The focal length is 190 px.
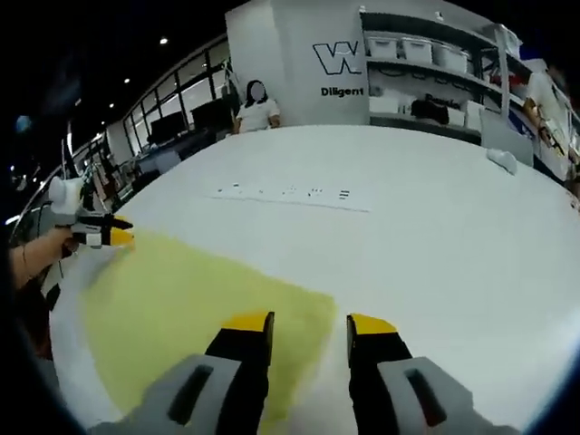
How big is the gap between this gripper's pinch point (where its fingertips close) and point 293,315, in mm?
23

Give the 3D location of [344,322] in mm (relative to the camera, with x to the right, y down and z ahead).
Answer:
(33, 70, 127)

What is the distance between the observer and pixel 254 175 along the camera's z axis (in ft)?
1.201

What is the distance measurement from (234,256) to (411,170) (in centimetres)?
33.0

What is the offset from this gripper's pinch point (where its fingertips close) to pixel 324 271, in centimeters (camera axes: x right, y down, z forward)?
(1.0, -1.7, 3.9)

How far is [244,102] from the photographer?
184.3 cm

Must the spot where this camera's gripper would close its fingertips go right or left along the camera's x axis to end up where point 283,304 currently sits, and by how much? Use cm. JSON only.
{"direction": "left", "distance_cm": 2.5}

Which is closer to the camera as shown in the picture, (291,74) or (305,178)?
(305,178)

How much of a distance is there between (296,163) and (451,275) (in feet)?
1.121

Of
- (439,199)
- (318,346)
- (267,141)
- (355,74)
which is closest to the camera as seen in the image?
(318,346)

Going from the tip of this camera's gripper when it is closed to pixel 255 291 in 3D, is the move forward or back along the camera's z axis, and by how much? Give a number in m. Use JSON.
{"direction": "forward", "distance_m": 0.030}

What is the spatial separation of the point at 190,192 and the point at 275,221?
25.8 cm

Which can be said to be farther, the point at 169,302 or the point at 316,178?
the point at 316,178

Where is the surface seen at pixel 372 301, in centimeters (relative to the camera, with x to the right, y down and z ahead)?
(5.6, 5.8, 13.6)

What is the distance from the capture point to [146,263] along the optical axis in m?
0.199

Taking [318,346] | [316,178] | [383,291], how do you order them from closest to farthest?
[318,346], [383,291], [316,178]

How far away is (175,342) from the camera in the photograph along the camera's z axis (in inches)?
4.62

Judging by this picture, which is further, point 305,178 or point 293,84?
point 293,84

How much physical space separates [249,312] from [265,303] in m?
0.015

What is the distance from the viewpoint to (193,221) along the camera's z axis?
26.9cm

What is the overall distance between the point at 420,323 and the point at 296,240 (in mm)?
144

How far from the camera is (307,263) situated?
178 mm

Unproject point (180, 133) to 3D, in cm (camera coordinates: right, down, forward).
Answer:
(-177.7, -140.0, 217.3)

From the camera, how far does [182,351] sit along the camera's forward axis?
111mm

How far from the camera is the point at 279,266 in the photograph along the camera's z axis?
0.178 metres

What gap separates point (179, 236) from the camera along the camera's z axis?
0.243 meters

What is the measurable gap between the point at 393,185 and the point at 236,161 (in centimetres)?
38.9
